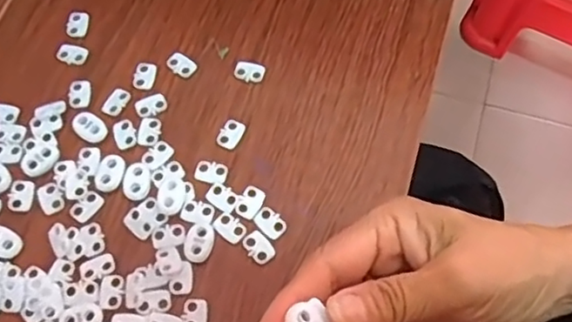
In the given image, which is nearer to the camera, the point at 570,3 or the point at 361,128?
the point at 361,128

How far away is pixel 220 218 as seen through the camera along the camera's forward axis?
0.36 metres

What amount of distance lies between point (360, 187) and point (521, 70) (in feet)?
2.44

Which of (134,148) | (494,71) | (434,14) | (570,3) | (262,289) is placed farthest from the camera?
(494,71)

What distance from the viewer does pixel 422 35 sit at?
0.41 m

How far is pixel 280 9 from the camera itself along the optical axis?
0.42 m

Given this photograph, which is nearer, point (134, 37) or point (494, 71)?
point (134, 37)

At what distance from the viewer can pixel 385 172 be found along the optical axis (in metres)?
0.37

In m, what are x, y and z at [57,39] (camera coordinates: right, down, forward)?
(-0.148, -0.079, 0.414)

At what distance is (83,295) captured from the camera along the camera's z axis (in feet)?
1.12

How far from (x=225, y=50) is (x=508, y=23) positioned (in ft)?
2.25

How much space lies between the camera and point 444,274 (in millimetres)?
251

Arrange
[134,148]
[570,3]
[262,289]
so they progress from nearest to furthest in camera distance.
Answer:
[262,289], [134,148], [570,3]

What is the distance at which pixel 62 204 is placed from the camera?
0.36 meters

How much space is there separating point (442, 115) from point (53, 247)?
745 millimetres

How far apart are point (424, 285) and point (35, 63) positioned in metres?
0.29

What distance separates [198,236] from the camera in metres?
0.35

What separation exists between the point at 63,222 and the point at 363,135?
0.18m

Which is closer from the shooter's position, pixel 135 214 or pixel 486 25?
pixel 135 214

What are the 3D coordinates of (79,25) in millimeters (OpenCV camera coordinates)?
(-136, -89, 418)

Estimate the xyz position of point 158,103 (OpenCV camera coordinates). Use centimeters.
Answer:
(-7.9, -3.5, 39.2)

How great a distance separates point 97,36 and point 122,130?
0.07 meters

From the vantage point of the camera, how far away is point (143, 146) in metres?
0.38
